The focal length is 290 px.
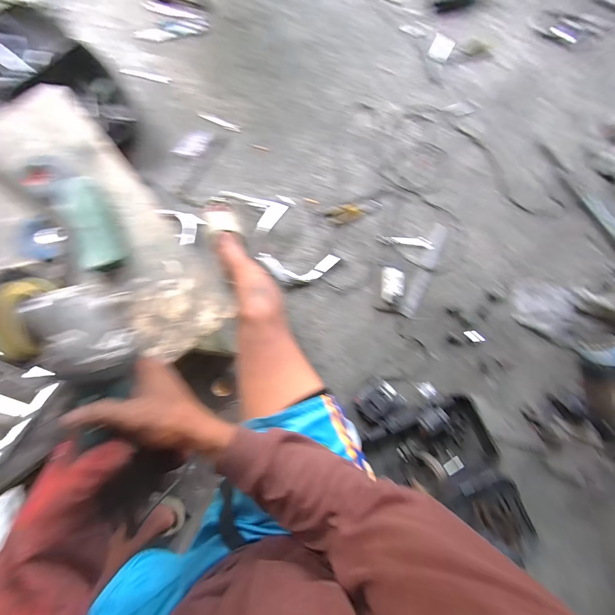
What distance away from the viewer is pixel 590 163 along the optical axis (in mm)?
1127

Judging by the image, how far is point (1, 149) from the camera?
0.537 meters

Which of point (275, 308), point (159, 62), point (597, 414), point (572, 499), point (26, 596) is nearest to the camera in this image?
point (26, 596)

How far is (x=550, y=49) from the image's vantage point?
1.237m

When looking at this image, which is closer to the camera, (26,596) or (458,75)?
(26,596)

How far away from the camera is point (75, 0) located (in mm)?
1307

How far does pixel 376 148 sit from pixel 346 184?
0.633 feet

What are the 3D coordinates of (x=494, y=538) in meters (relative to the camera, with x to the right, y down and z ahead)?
(0.521, 0.644, 0.805)

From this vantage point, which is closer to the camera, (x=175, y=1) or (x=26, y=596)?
(x=26, y=596)

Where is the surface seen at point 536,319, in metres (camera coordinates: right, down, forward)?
(0.753, 0.040, 0.948)

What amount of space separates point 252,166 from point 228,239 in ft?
1.201

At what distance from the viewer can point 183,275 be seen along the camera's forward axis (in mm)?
517

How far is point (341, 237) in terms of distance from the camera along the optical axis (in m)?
0.993

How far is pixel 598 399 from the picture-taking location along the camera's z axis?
684 mm

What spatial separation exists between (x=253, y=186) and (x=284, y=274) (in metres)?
0.356

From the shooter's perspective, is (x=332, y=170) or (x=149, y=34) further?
(x=149, y=34)

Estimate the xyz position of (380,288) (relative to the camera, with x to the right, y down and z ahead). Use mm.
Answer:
(236, -62, 938)

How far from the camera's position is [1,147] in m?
0.538

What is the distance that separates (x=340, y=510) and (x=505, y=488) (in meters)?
0.751

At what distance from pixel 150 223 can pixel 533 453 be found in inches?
46.31

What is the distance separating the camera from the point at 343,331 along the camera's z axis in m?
0.938

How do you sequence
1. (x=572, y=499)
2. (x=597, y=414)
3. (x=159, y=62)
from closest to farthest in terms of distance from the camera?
(x=597, y=414), (x=572, y=499), (x=159, y=62)

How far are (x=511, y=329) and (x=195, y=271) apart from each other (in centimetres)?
96.4
